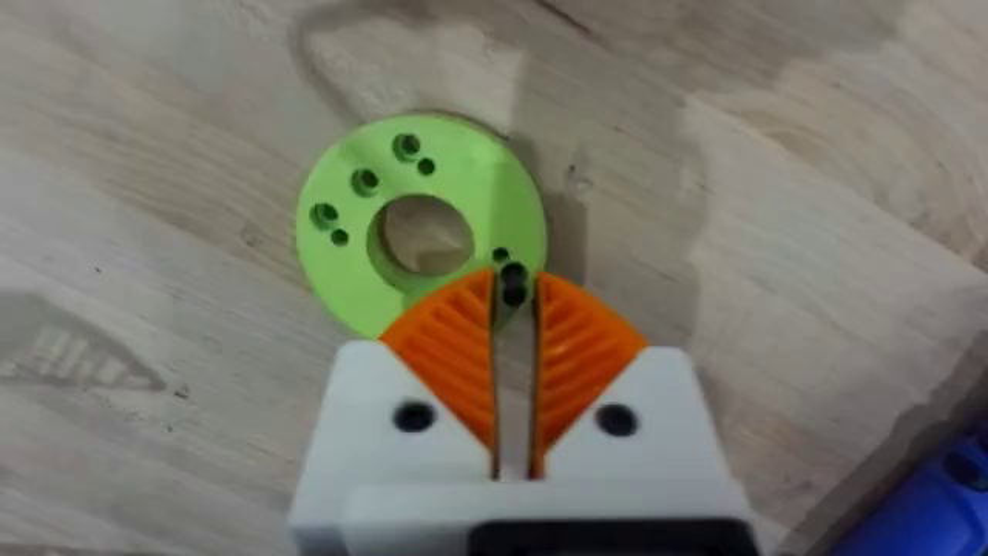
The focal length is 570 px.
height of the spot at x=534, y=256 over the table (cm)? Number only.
2.0
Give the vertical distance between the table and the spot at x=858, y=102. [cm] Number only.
0.0
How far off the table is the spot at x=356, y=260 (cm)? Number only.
2.0
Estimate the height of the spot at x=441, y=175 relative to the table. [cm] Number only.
2.0
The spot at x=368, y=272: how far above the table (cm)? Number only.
2.0
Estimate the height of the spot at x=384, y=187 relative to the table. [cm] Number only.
2.1
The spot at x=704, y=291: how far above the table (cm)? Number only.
0.0
